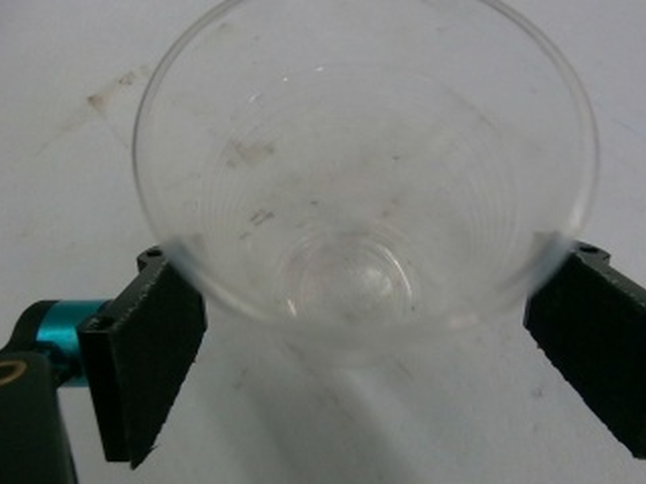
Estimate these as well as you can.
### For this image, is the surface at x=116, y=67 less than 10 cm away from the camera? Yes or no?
no

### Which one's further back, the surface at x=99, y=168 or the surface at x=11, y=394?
the surface at x=99, y=168

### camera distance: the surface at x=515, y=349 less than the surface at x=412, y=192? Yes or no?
yes

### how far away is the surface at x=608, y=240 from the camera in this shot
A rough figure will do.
16 cm

